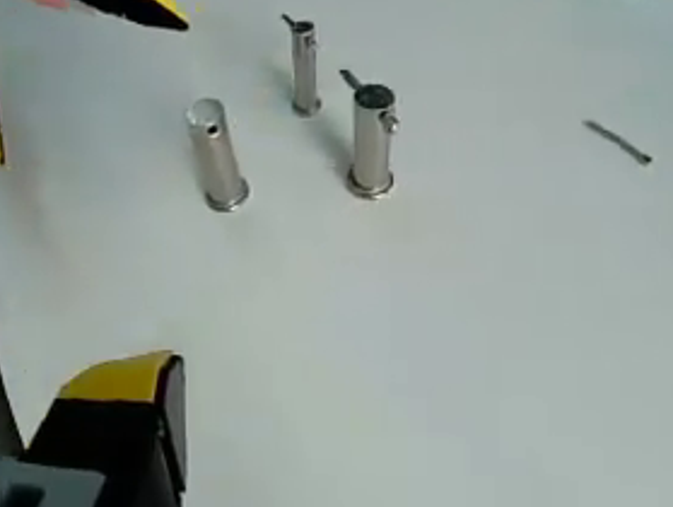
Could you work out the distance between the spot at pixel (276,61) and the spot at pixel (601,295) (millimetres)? approximately 268 mm
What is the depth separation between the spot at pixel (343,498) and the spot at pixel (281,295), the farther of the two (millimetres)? approximately 52 mm
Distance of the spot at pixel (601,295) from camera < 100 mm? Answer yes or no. no
